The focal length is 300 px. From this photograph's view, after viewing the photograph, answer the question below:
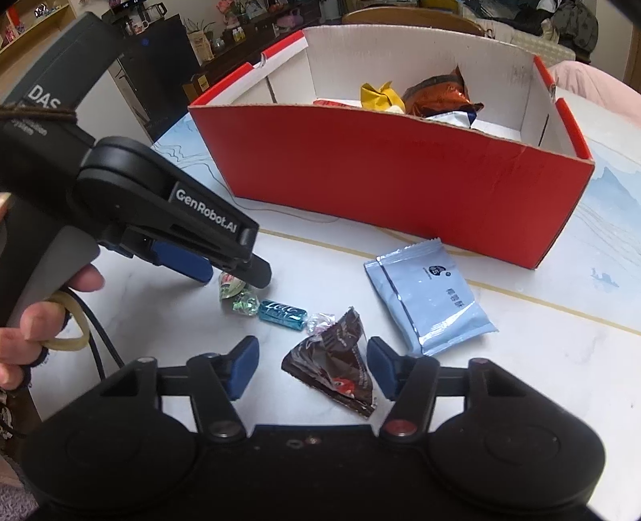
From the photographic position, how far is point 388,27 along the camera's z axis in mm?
242

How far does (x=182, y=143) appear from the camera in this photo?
15.11 inches

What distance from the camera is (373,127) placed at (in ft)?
0.487

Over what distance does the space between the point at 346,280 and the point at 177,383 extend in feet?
0.492

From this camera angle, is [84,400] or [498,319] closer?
[84,400]

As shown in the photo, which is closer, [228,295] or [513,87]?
[228,295]

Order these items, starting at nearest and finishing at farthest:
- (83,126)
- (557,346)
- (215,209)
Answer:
(215,209), (557,346), (83,126)

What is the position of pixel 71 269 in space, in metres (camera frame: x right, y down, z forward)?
(-0.116, -0.002, 0.108)

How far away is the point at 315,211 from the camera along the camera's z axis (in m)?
0.255

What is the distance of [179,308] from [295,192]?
137mm

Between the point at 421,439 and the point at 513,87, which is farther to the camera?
the point at 513,87

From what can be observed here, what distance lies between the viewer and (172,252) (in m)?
0.196

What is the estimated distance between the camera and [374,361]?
122 millimetres

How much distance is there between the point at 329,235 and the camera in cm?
24.0

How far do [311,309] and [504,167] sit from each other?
0.154m

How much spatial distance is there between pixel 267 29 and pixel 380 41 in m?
3.315

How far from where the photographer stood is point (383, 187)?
19.1 cm

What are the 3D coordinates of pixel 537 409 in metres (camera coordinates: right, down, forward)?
(0.054, 0.033, 0.052)

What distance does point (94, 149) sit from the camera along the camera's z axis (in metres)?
0.084

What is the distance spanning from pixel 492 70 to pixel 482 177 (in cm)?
21.4

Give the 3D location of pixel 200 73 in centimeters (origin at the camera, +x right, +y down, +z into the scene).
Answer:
(-91.4, -160.4, 187.6)

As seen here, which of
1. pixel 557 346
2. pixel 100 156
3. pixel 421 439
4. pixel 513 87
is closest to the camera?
pixel 421 439

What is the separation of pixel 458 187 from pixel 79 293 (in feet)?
1.265
